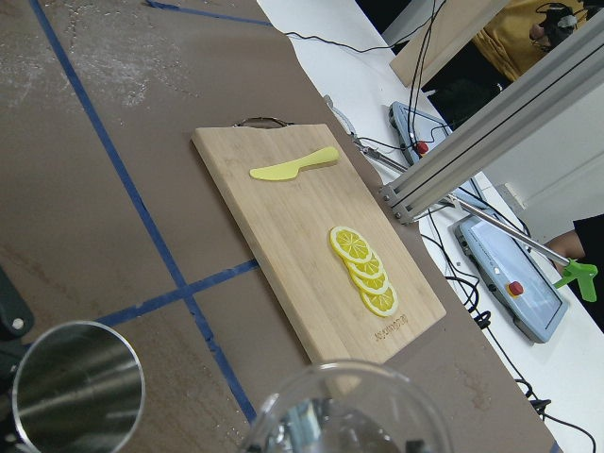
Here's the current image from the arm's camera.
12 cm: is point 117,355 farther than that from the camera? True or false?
true
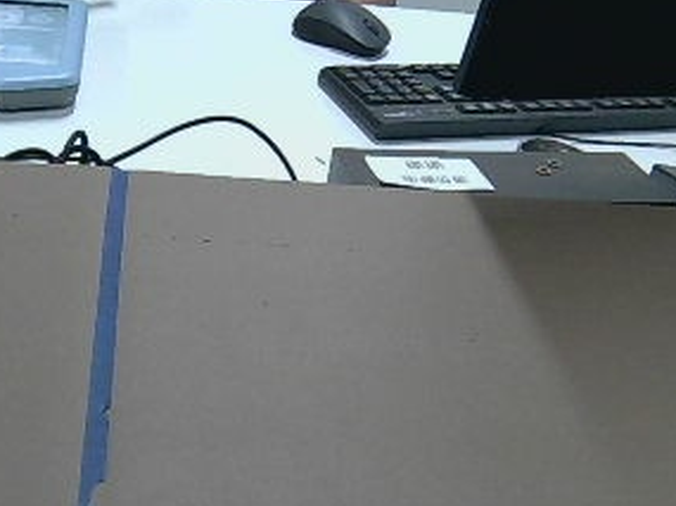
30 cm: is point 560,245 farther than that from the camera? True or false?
true
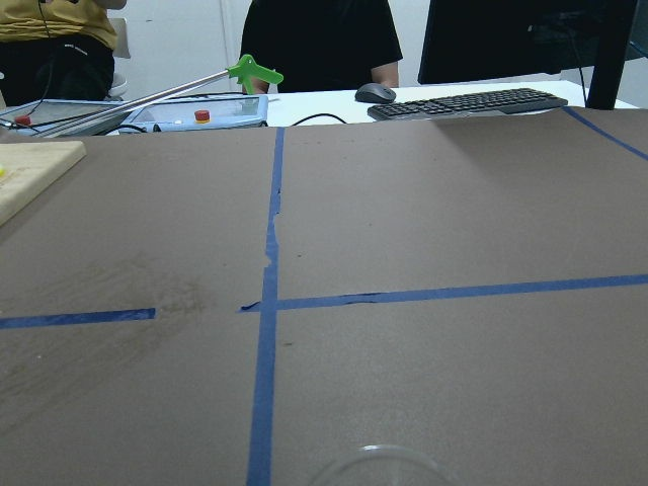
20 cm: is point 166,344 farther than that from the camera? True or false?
true
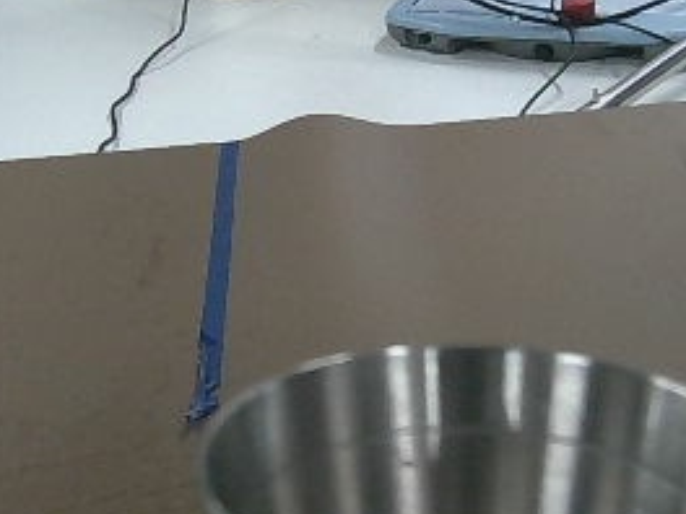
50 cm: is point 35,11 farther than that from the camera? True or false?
true
